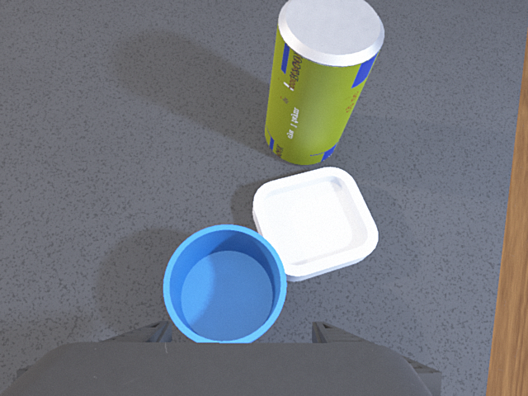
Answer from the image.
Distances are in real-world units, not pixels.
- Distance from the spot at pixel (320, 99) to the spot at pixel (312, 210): 9.3 centimeters
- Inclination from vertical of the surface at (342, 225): 90°
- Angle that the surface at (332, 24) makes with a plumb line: 90°
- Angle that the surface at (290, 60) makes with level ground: 90°
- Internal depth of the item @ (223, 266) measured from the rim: 4.4 centimeters
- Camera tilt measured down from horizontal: 65°
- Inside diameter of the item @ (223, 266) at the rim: 6.8 centimeters
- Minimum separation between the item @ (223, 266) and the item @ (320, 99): 8.5 centimeters
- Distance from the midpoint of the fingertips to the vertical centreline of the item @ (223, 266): 3.5 centimeters
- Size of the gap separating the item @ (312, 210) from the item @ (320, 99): 1.2 centimeters
